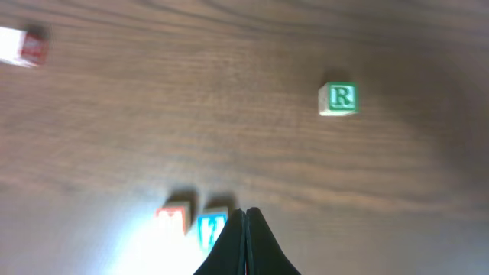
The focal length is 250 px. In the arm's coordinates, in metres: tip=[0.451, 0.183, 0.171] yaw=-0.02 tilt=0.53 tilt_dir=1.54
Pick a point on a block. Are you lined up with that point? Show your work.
Block: pixel (338, 92)
Spot straight below the gripper: (242, 184)
Gap right in the picture ≈ 0.097 m
Gap up in the picture ≈ 0.094 m
Picture right, in the arm's axes = (cos(yaw), sin(yaw)) = (cos(-0.02), sin(-0.02)) = (1.000, -0.020)
Picture up, in the arm's axes = (-sin(yaw), cos(yaw)) = (0.020, 1.000)
Move = gap right × picture right + gap up × picture up = 0.097 × (1.000, -0.020) + 0.094 × (0.020, 1.000) = (0.099, 0.092) m
New position = tip + move = (0.451, 0.183) + (0.099, 0.092) = (0.550, 0.275) m
Distance to move = √(0.099² + 0.092²) = 0.135 m
Lined up (within 0.02 m)? 0.135 ≥ 0.02, so no
